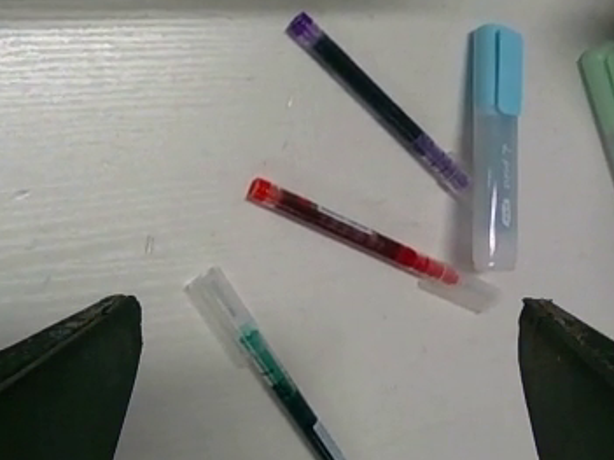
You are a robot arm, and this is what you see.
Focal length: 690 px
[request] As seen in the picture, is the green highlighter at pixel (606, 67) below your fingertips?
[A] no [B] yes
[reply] [A]
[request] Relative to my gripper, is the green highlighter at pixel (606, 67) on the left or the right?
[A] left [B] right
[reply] [B]
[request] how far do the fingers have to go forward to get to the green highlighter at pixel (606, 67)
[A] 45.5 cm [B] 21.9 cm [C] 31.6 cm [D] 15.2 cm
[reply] [B]
